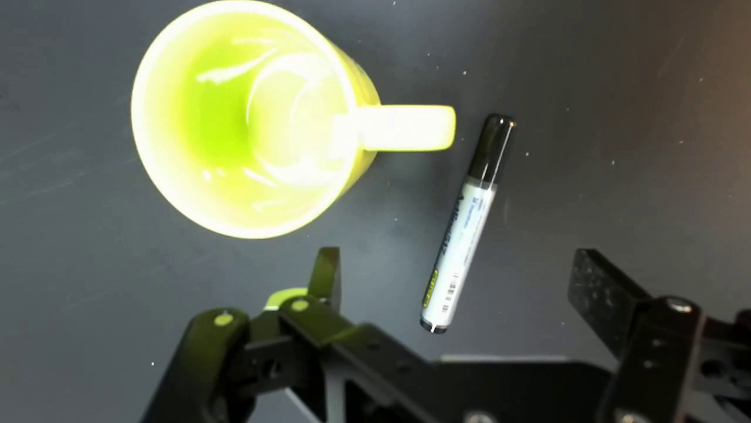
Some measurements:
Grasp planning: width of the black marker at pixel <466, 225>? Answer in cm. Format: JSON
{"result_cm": 1.8}
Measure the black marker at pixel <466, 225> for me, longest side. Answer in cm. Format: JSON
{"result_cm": 12.8}
